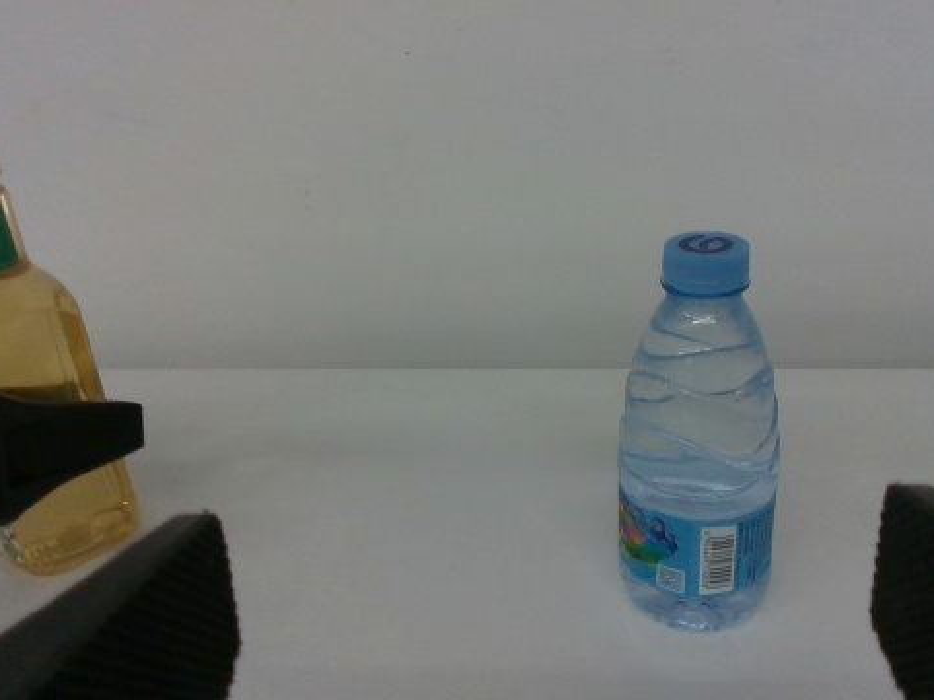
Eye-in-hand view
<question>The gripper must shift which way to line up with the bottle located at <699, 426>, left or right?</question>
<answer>Right.</answer>
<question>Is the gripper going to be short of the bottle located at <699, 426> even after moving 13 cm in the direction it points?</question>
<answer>Yes.</answer>
